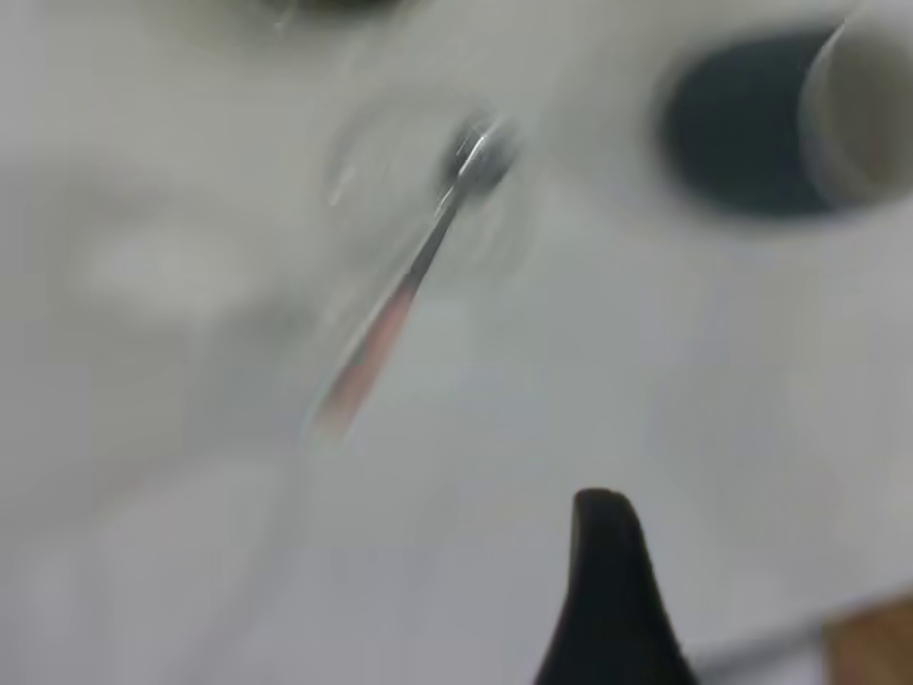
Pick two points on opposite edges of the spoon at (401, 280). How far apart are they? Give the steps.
Physical size ≈ 14.7 cm
Opposite edges: (317, 415), (501, 122)
Apparent size = √((501 − 317)² + (415 − 122)²) = 346 px
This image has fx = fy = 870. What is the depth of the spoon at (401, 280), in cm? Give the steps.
Depth = focal length × physical size ÷ apparent size = 870 × 14.7 ÷ 346 = 37.0 cm
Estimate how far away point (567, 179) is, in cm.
39.1
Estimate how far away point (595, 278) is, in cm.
40.0
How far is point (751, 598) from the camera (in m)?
0.453
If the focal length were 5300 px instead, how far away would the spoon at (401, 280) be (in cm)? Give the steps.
Depth = focal length × physical size ÷ apparent size = 5300 × 14.7 ÷ 346 = 225.2 cm
